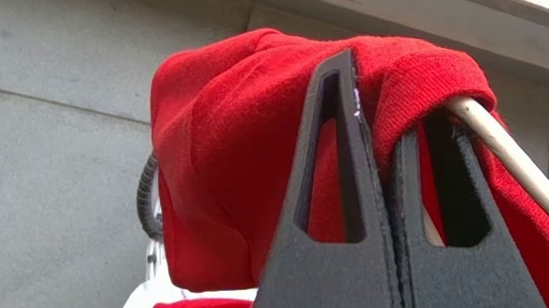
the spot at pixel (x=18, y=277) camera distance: 82.0 cm
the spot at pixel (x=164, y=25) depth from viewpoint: 87.2 cm
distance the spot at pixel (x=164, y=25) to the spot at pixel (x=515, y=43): 56.7 cm
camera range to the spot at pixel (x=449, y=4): 84.3 cm
